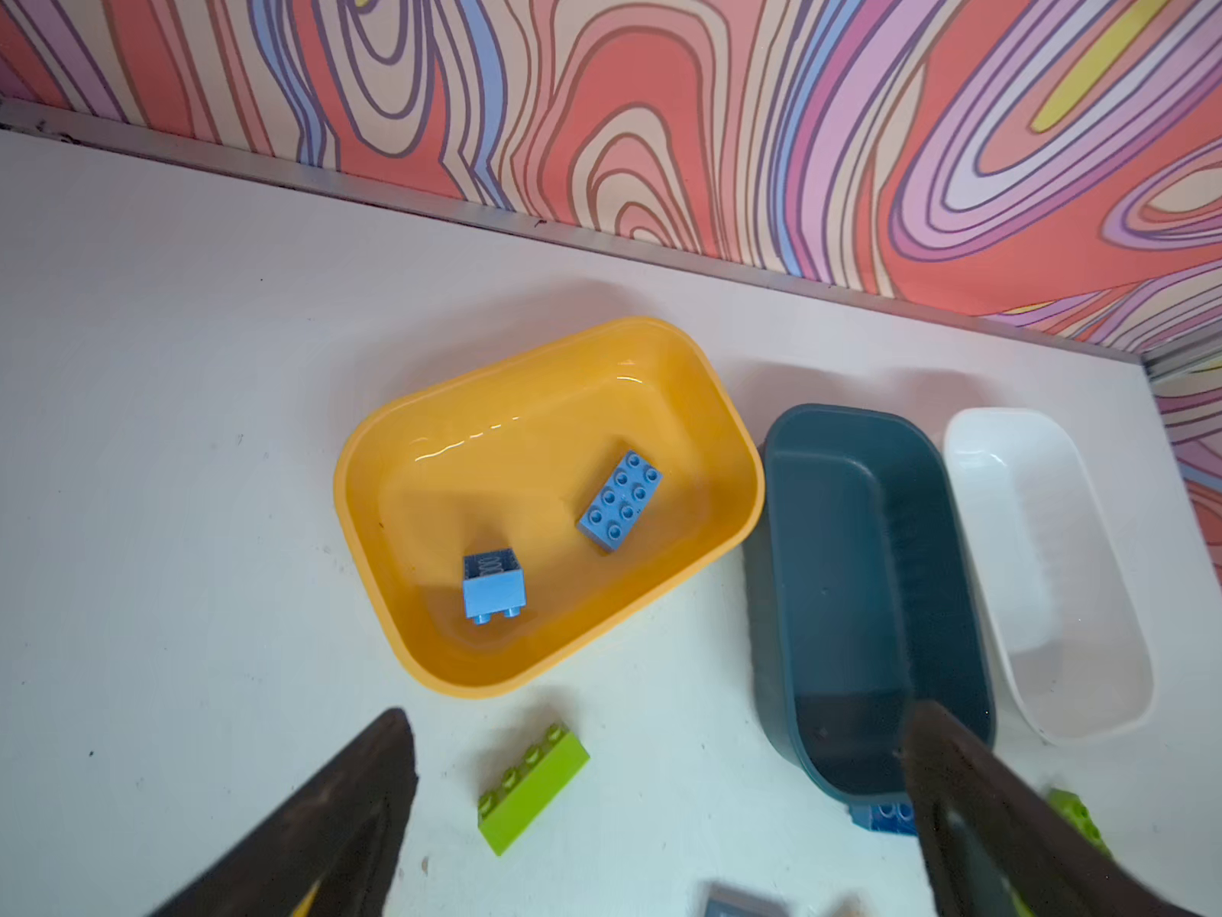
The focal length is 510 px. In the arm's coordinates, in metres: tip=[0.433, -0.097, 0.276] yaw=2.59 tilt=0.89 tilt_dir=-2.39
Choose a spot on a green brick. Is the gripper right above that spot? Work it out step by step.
Green brick: at (533, 781)
Spot straight below the gripper: (515, 695)
Error right in the image ≈ 0.011 m
Error up in the image ≈ -0.040 m
Image right, in the arm's axes = (cos(yaw), sin(yaw)) = (cos(2.59), sin(2.59)) = (-0.852, 0.524)
Image up, in the arm's axes = (-sin(yaw), cos(yaw)) = (-0.524, -0.852)
Move = error right × image right + error up × image up = 0.011 × (-0.852, 0.524) + (-0.040) × (-0.524, -0.852) = (0.012, 0.040) m
New position = tip + move = (0.433, -0.097) + (0.012, 0.040) = (0.445, -0.057) m
Length of the move = √(0.012² + 0.040²) = 0.042 m
Lined up (within 0.02 m)? 0.042 ≥ 0.02, so no
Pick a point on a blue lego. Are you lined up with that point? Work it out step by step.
Blue lego: at (614, 510)
Spot straight below the gripper: (515, 695)
Error right in the image ≈ 0.053 m
Error up in the image ≈ 0.110 m
Image right, in the arm's axes = (cos(yaw), sin(yaw)) = (cos(2.59), sin(2.59)) = (-0.852, 0.524)
Image up, in the arm's axes = (-sin(yaw), cos(yaw)) = (-0.524, -0.852)
Move = error right × image right + error up × image up = 0.053 × (-0.852, 0.524) + 0.110 × (-0.524, -0.852) = (-0.103, -0.066) m
New position = tip + move = (0.433, -0.097) + (-0.103, -0.066) = (0.330, -0.163) m
Length of the move = √((-0.103)² + (-0.066)²) = 0.122 m
Lined up (within 0.02 m)? 0.122 ≥ 0.02, so no
